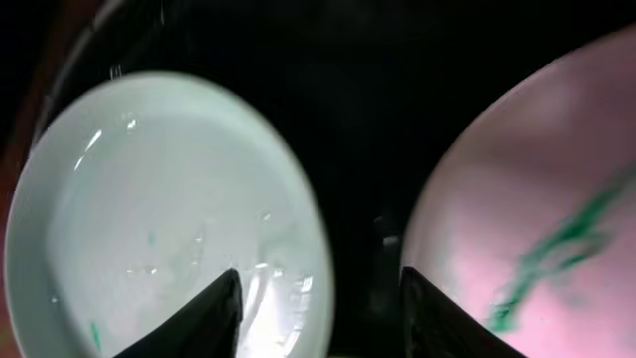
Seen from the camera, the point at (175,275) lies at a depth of 18 cm.
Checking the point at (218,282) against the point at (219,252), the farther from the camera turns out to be the point at (219,252).
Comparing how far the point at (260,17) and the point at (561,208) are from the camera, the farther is the point at (260,17).
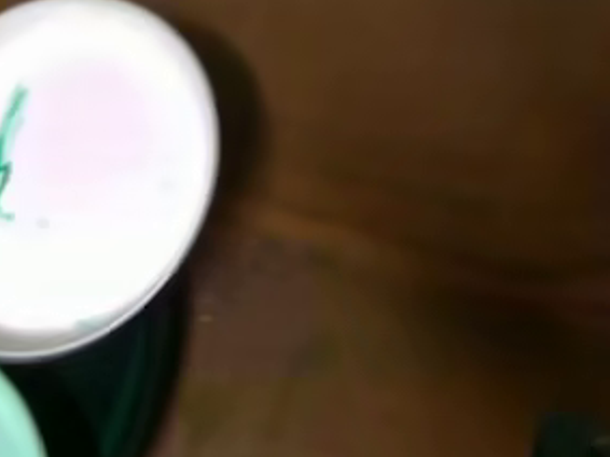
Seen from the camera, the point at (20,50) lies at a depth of 35 cm.
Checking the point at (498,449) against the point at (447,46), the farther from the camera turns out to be the point at (447,46).
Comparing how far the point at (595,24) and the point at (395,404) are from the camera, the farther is the point at (595,24).
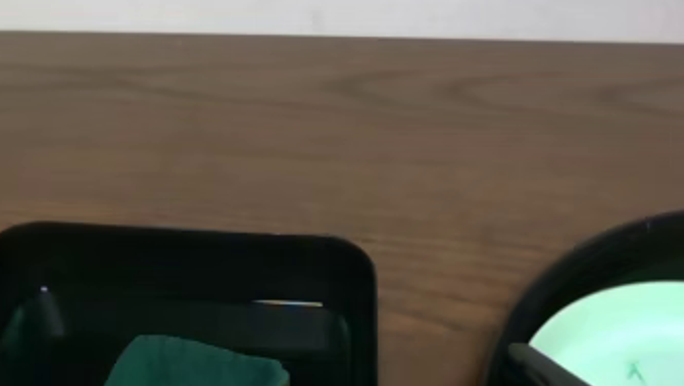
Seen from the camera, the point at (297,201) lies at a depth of 41 cm.
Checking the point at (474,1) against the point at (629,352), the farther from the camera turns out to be the point at (474,1).
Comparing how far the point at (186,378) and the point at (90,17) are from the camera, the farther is the point at (90,17).
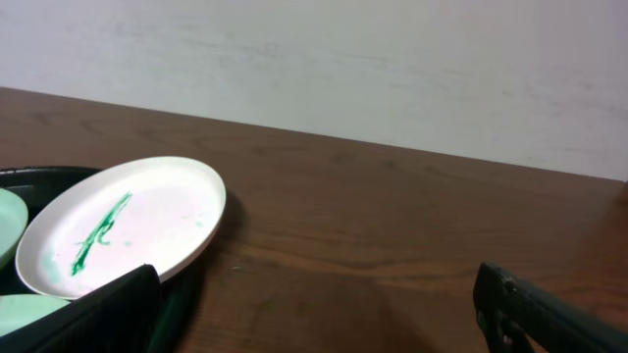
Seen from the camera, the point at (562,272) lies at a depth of 36 cm.
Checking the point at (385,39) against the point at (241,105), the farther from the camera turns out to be the point at (241,105).
